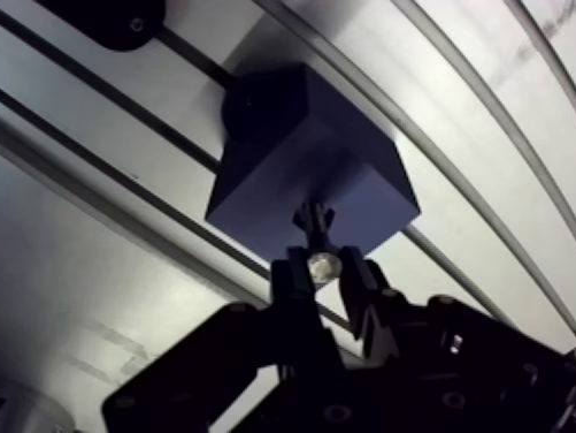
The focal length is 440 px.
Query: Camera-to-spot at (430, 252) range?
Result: 0.32 metres
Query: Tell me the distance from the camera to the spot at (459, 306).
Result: 0.13 metres
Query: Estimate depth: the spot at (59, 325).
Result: 0.36 metres
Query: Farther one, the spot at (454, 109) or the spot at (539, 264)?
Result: the spot at (539, 264)
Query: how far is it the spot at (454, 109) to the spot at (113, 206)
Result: 0.24 metres
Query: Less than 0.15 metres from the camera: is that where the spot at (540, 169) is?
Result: no
